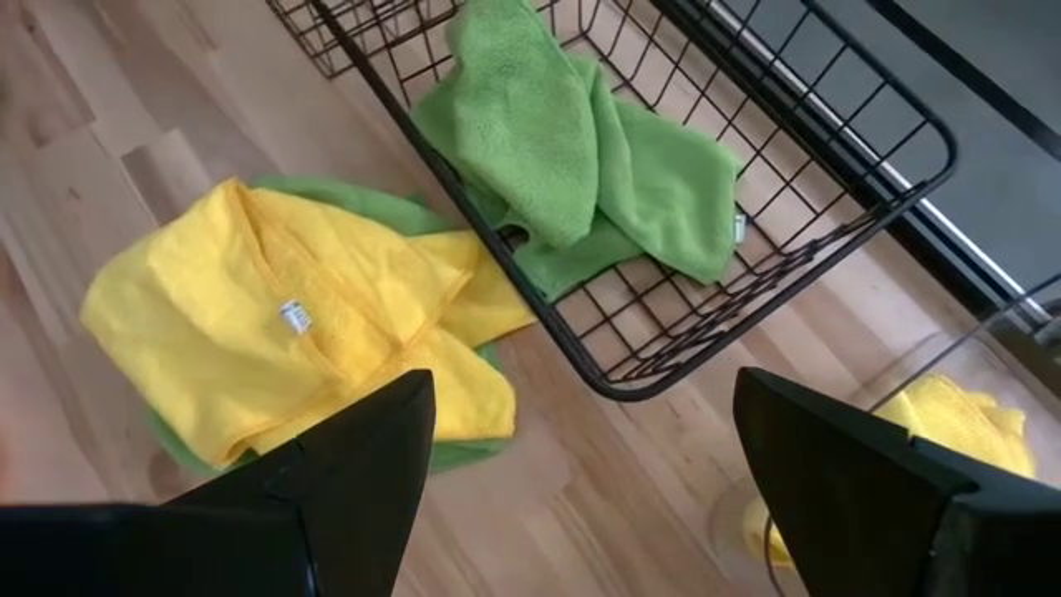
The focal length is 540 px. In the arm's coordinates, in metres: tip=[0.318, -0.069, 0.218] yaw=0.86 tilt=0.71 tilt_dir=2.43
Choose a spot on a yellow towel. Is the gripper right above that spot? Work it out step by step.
Yellow towel: pixel (954, 413)
Going straight down, the gripper lands at: (556, 462)
Offset right in the image ≈ 0.194 m
Offset up in the image ≈ 0.018 m
Image right, in the arm's axes = (cos(yaw), sin(yaw)) = (cos(0.86), sin(0.86)) = (0.652, 0.758)
Image up, in the arm's axes = (-sin(yaw), cos(yaw)) = (-0.758, 0.652)
Move = offset right × image right + offset up × image up = 0.194 × (0.652, 0.758) + 0.018 × (-0.758, 0.652) = (0.113, 0.159) m
Target = tip + move = (0.318, -0.069) + (0.113, 0.159) = (0.431, 0.090) m
Length of the move = √(0.113² + 0.159²) = 0.195 m
Lined up (within 0.02 m)? 0.195 ≥ 0.02, so no
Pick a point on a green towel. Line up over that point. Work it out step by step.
Green towel: pixel (579, 150)
Going straight down, the gripper lands at: (556, 462)
Offset right in the image ≈ 0.014 m
Offset up in the image ≈ 0.183 m
Image right, in the arm's axes = (cos(yaw), sin(yaw)) = (cos(0.86), sin(0.86)) = (0.652, 0.758)
Image up, in the arm's axes = (-sin(yaw), cos(yaw)) = (-0.758, 0.652)
Move = offset right × image right + offset up × image up = 0.014 × (0.652, 0.758) + 0.183 × (-0.758, 0.652) = (-0.130, 0.130) m
Target = tip + move = (0.318, -0.069) + (-0.130, 0.130) = (0.188, 0.061) m
Length of the move = √((-0.130)² + 0.130²) = 0.184 m
Lined up to begin with (within 0.02 m)? 0.184 ≥ 0.02, so no
